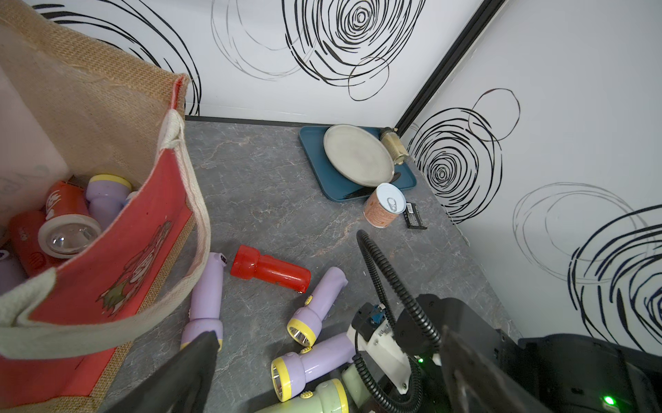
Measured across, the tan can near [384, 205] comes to 6.8 cm.
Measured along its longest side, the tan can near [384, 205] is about 9.5 cm.
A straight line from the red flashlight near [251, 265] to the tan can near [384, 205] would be 28.5 cm long.
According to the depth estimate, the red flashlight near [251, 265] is 34.2 cm from the camera.
